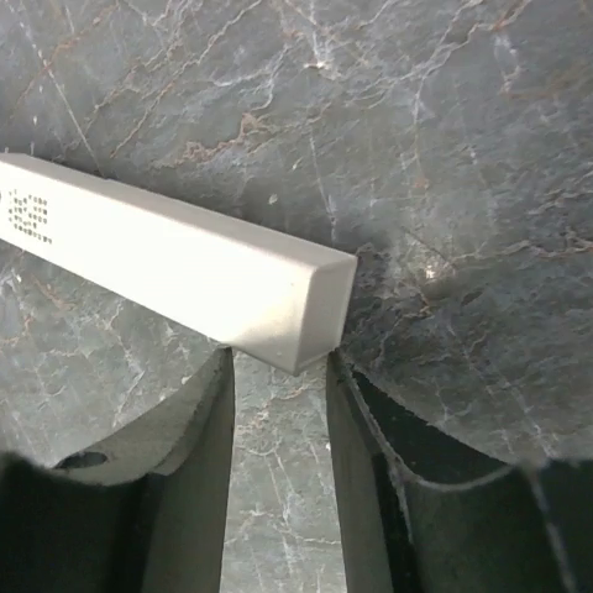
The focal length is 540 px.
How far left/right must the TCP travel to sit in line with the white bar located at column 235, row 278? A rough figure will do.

left 0.01 meters

